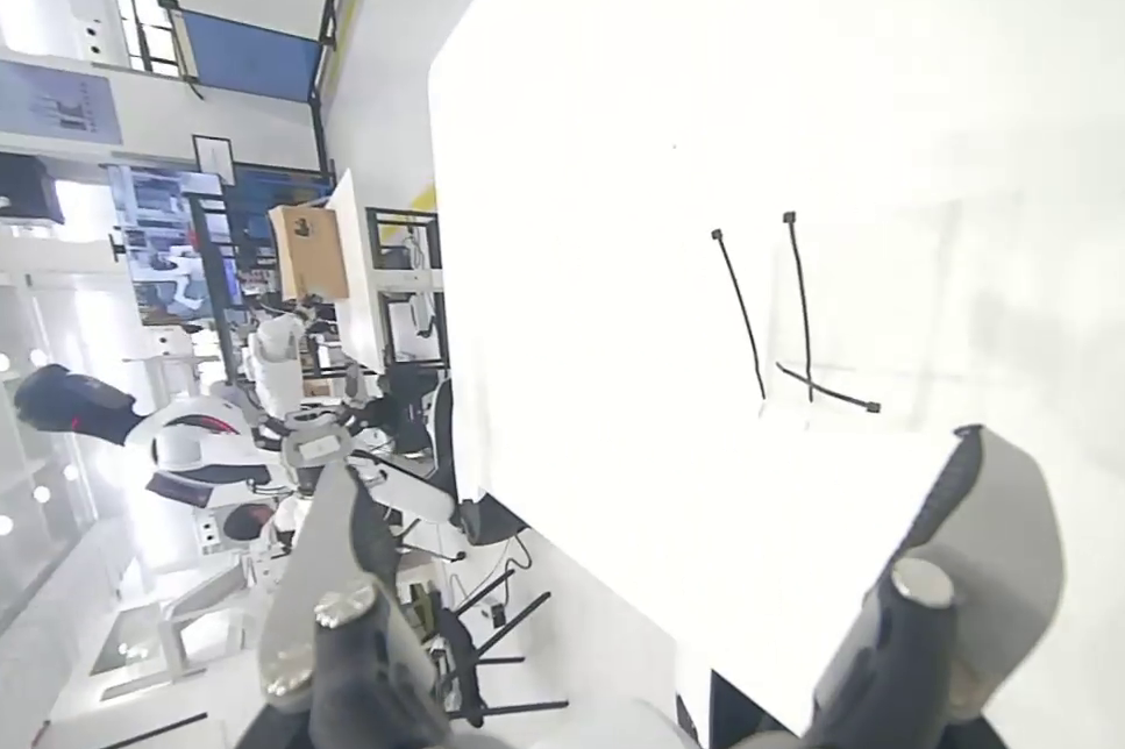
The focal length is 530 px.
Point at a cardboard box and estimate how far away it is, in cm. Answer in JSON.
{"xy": [310, 254], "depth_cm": 166.0}
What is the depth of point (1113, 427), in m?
0.184
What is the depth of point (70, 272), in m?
3.804
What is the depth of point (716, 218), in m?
0.323
